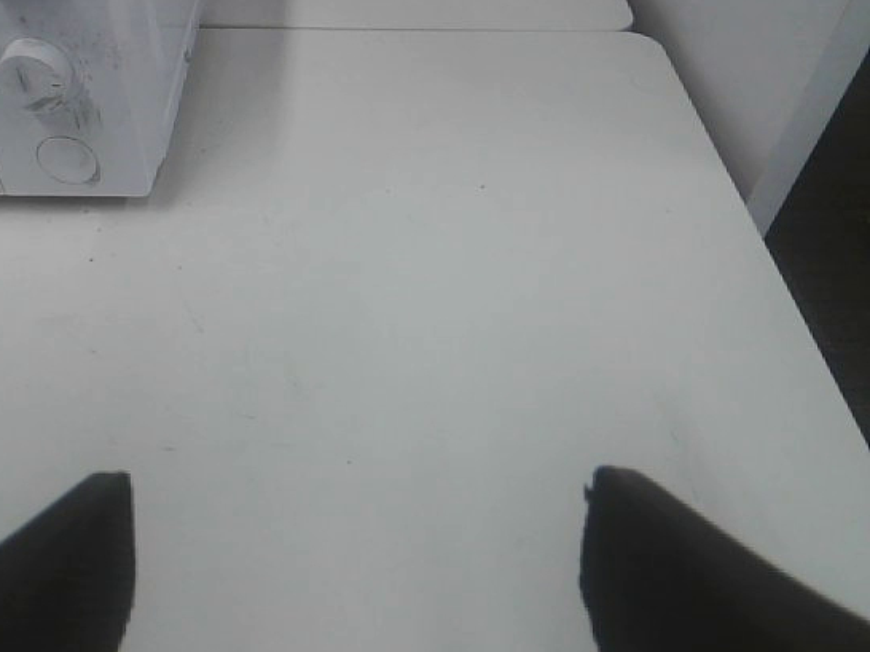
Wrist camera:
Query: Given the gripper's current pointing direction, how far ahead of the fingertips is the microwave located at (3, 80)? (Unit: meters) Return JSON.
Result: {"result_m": 0.353}
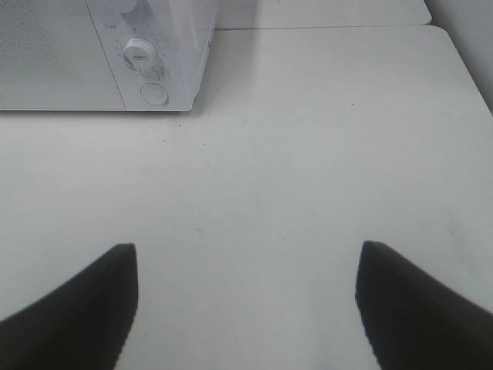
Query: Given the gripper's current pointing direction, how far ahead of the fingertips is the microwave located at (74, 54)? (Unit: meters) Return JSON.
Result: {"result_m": 0.397}
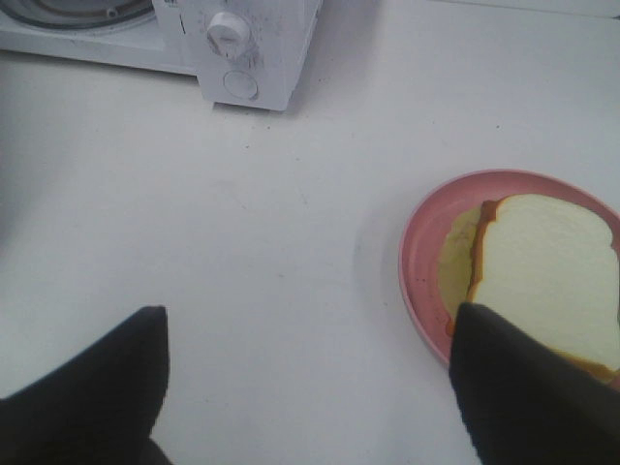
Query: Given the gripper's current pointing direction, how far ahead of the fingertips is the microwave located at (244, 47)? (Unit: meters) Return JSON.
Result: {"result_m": 0.359}
